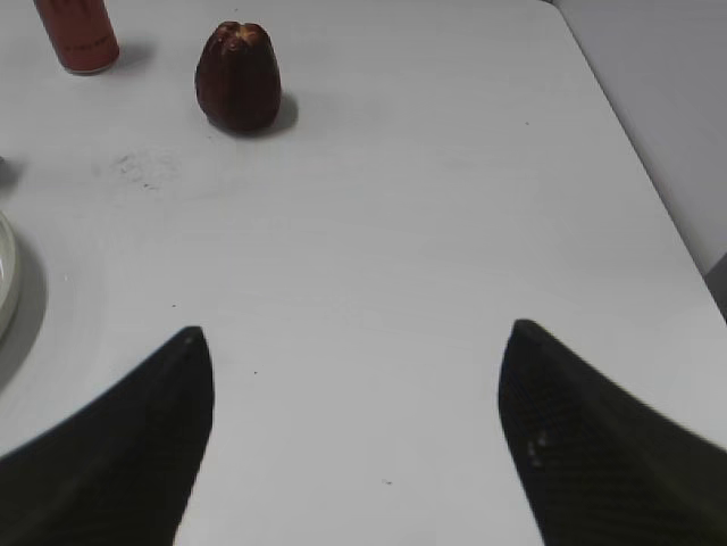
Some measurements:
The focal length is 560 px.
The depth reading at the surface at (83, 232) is 0.406 metres.
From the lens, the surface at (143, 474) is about 0.085 metres away.
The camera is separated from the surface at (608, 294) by 0.380 metres.
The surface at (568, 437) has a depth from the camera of 0.090 metres.
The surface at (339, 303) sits 0.370 metres from the camera.
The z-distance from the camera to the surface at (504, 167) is 0.454 metres.
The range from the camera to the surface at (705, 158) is 0.404 metres.
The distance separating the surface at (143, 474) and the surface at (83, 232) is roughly 0.366 metres.
